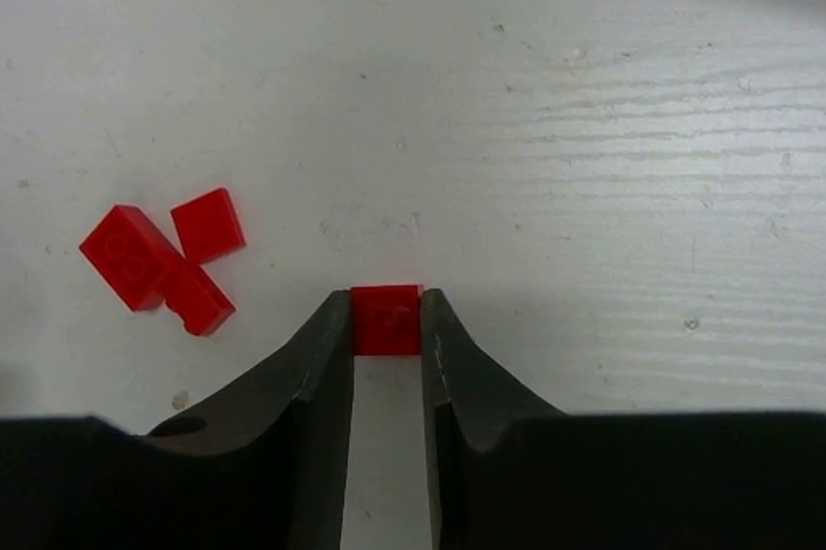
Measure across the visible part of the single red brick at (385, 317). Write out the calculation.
True span ≈ 1.7 cm
Edges: (385, 286), (385, 356)
Span in the image = 356 - 286 = 70 px
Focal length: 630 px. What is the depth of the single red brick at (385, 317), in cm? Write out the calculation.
Depth = focal length * true span / span in the image = 630 * 1.7 / 70 = 15.3 cm
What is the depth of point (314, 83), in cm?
16.4
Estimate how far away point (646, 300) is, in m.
0.146
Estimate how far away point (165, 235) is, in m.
0.170
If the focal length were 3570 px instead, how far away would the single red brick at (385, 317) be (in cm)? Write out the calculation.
Depth = focal length * true span / span in the image = 3570 * 1.7 / 70 = 86.7 cm
